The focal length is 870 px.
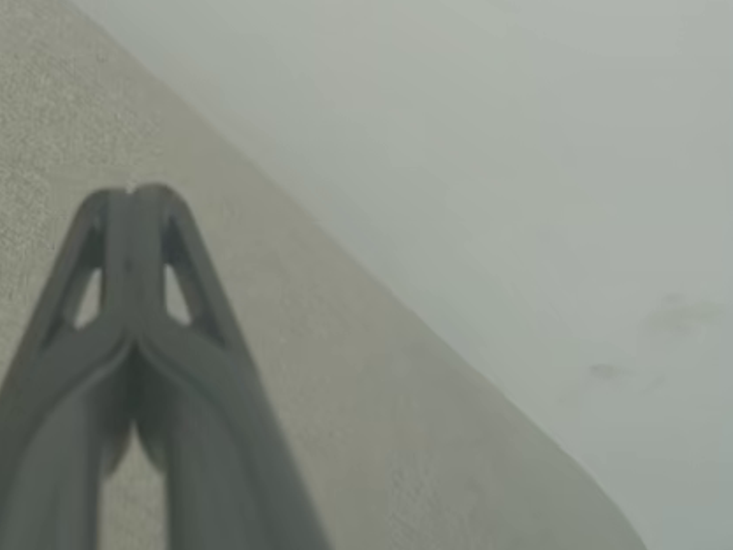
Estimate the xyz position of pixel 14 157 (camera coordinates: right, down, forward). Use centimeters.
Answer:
(-11.9, -3.9, 27.8)

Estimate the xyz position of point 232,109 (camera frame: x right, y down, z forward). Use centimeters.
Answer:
(-10.7, -13.7, 70.0)

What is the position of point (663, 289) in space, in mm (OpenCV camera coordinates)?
(277, 8, 914)

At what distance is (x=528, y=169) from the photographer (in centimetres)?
79.1

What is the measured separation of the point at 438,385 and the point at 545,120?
345 millimetres

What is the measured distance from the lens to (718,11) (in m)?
0.713

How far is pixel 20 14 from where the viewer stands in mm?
336

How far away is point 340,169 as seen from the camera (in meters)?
0.762

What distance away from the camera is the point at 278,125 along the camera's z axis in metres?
0.721

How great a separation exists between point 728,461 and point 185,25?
823mm

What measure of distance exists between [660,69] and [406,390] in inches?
16.71

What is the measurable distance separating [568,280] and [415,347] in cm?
42.9

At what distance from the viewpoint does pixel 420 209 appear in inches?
31.70

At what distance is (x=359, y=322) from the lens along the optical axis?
17.67 inches

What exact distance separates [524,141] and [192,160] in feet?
1.431

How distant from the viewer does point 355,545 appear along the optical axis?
33.2cm

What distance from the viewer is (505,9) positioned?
681mm
